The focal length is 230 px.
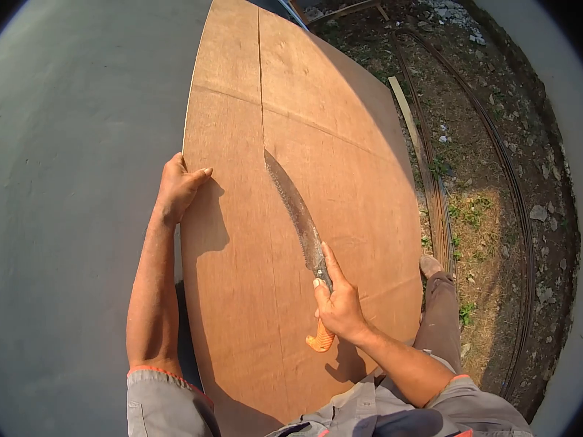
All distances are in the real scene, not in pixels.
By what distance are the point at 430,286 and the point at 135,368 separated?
1.221 m

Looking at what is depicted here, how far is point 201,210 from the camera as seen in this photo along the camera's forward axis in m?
0.384

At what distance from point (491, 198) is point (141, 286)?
1.474 meters

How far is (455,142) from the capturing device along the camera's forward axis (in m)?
1.013

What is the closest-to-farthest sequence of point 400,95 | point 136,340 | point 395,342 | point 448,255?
point 136,340, point 395,342, point 448,255, point 400,95

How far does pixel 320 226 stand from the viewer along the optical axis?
1.940ft

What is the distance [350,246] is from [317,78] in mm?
628

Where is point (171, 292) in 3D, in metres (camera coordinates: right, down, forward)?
(-0.185, 0.112, 0.298)

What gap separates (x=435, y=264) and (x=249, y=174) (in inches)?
43.07

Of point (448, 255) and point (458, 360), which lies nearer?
point (458, 360)

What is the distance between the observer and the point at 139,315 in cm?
23.8

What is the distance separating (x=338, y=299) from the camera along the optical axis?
13.01 inches

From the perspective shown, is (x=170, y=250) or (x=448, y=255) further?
(x=448, y=255)

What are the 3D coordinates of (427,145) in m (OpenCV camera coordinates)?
(0.806, -0.443, 1.101)

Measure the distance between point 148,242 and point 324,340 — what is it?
341 millimetres

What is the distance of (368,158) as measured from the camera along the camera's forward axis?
867 mm

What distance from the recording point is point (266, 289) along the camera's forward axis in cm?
44.9

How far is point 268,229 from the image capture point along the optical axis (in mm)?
480

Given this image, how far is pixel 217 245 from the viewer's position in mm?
394

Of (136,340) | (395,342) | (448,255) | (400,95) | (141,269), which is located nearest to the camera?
(136,340)

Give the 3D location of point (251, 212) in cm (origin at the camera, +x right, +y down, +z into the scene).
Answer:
(-8.1, -1.2, 45.9)

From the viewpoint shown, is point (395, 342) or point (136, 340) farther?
point (395, 342)

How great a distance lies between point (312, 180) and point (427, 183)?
874 millimetres
